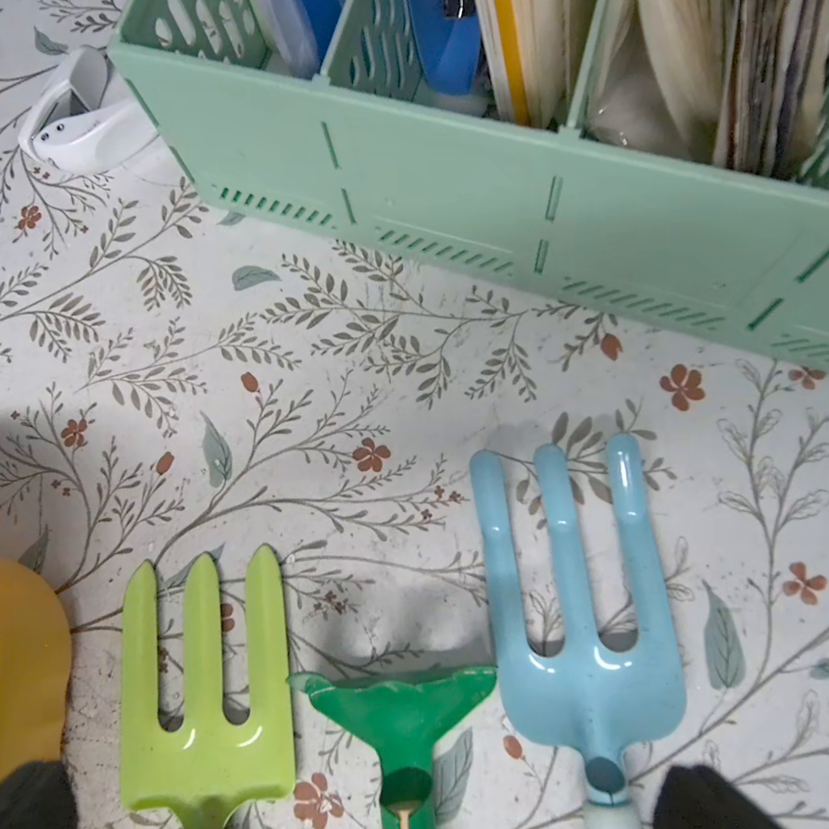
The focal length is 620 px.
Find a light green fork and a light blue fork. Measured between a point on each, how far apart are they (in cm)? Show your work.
Light green fork: at (204, 767), depth ~ 24.5 cm
Light blue fork: at (593, 697), depth ~ 22.6 cm
Difference in the image plane ~ 15.0 cm
Depth difference = 24.5 - 22.6 = 1.9 cm
Straight-line distance = sqrt(difference in the image plane**2 + depth difference**2) = sqrt(15.0**2 + 1.9**2) = 15.1 cm
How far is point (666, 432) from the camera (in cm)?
25.3
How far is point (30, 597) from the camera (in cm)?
24.3
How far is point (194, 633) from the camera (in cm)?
25.8
